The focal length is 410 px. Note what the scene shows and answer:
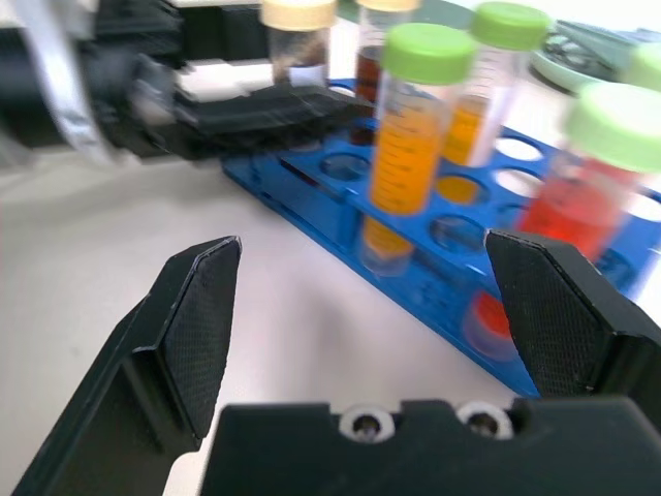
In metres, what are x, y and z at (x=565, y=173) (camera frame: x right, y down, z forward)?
(0.074, -0.023, 0.124)

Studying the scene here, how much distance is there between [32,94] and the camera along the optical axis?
150 mm

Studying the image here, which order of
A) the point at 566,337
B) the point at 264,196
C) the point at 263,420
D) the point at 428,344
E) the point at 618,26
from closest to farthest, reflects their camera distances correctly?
the point at 263,420, the point at 566,337, the point at 428,344, the point at 264,196, the point at 618,26

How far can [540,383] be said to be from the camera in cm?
8.0

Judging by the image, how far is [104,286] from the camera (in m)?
0.20

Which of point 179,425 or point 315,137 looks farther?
point 315,137

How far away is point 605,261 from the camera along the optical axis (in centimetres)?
17.6

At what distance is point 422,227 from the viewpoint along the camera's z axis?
17.9 cm

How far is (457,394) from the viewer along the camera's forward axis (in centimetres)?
17.3

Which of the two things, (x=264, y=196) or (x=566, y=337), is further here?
(x=264, y=196)

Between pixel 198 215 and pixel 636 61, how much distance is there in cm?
21.9

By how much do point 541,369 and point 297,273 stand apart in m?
0.15

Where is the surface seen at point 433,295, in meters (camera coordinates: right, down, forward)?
(0.051, 0.023, 0.194)

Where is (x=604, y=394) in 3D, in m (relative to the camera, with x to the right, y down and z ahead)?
(0.046, 0.024, 0.066)

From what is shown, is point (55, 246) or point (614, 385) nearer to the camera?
point (614, 385)

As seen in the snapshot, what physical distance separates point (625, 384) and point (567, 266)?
22 millimetres

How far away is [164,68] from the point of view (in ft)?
0.52

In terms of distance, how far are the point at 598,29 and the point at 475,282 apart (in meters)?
0.45

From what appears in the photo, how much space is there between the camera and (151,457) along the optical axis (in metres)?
0.07

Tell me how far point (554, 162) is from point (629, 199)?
24 millimetres

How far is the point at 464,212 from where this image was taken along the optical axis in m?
0.19

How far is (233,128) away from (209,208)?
106mm

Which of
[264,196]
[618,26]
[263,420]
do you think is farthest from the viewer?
[618,26]
